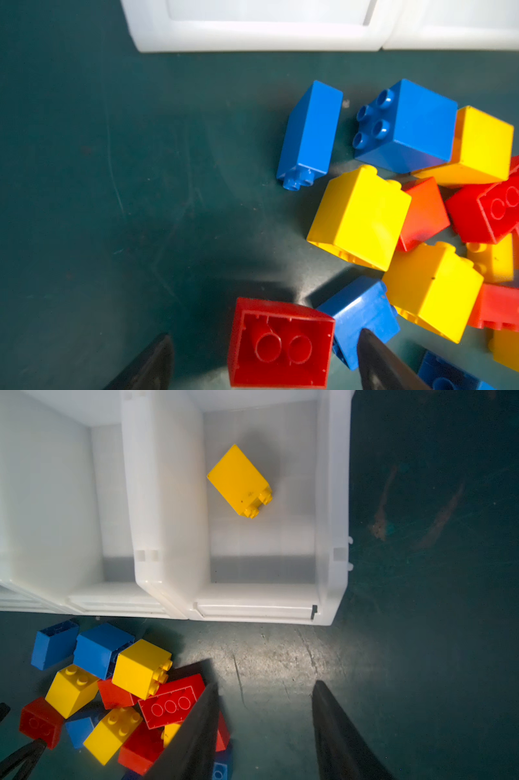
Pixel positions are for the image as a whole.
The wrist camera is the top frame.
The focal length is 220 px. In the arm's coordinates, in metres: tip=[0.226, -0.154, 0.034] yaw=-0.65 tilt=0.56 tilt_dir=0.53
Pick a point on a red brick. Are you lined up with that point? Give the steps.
Red brick: pixel (279, 345)
Where the gripper would land: (259, 326)
Offset right in the image: about 0.008 m
Offset up in the image: about -0.008 m
Image right, in the arm's axes = (cos(yaw), sin(yaw)) = (cos(-0.65), sin(-0.65)) = (0.796, -0.605)
Image up, in the arm's axes = (-sin(yaw), cos(yaw)) = (0.605, 0.796)
Move = offset right * image right + offset up * image up = 0.008 * (0.796, -0.605) + (-0.008) * (0.605, 0.796) = (0.002, -0.011) m
Target = tip + move = (0.226, -0.154) + (0.002, -0.011) = (0.228, -0.165) m
Distance to move = sqrt(0.002^2 + (-0.011)^2) = 0.011 m
Lined up (within 0.02 m)? 0.011 < 0.02, so yes
